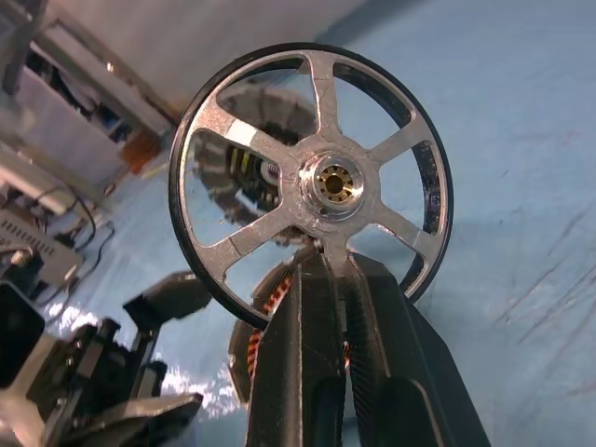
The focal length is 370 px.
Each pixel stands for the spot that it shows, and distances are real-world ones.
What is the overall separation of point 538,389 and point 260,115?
137 millimetres

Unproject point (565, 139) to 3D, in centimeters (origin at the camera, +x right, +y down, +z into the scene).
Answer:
(14.1, -4.4, 18.8)

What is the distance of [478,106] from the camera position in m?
0.248

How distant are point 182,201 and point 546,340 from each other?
0.141 metres

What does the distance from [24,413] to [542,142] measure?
0.294m

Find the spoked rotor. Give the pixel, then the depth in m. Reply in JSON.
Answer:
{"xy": [313, 177], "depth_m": 0.097}

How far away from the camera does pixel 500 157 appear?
207 millimetres

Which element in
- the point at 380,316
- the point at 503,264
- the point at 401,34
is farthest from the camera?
the point at 401,34

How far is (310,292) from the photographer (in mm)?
75

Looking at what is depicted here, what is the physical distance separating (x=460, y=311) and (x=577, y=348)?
4.5 centimetres

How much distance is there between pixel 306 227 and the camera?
0.314 ft

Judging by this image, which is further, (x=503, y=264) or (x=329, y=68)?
(x=503, y=264)

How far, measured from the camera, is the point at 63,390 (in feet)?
0.577

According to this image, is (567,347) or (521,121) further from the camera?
(521,121)

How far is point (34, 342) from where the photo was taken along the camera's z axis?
0.183 metres

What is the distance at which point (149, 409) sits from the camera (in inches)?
5.81

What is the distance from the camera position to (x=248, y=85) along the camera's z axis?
0.362 ft

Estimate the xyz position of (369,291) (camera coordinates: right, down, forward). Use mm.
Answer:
(15, 14, 74)
